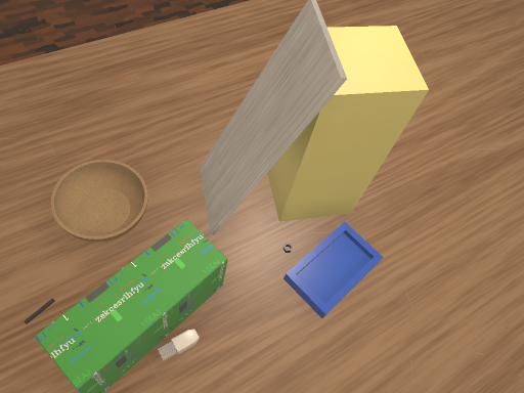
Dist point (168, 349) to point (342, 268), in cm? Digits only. 20.8
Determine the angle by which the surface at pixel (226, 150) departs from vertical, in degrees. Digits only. 20
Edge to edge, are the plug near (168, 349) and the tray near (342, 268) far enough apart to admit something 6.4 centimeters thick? Yes
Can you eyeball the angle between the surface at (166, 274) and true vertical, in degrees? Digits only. 90
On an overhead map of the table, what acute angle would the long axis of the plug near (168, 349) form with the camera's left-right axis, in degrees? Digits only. 32
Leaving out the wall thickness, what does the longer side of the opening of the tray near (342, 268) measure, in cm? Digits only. 8.5
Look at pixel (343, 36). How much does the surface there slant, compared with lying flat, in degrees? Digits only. 0
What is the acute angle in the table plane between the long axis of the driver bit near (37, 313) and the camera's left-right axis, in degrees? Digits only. 49
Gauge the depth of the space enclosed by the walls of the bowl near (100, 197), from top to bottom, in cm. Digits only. 2.7
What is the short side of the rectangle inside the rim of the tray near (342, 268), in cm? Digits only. 4.4
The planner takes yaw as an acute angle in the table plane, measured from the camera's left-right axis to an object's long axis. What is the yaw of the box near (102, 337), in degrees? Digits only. 46
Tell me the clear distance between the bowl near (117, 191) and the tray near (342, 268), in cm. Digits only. 16.7
